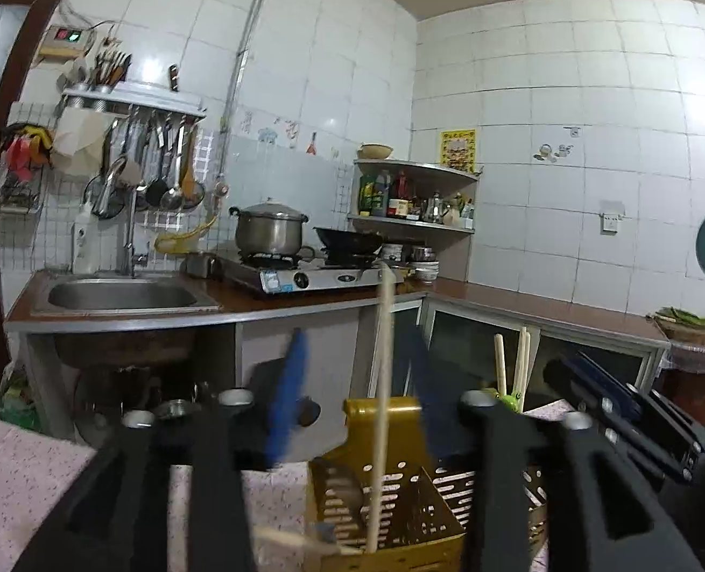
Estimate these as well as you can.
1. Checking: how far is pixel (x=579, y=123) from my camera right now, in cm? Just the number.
135.2
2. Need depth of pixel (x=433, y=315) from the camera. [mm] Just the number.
1453
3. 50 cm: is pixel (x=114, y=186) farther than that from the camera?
yes
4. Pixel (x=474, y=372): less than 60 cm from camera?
no
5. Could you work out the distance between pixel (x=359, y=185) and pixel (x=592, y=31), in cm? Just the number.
181.4
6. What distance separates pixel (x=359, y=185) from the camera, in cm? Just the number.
185.4
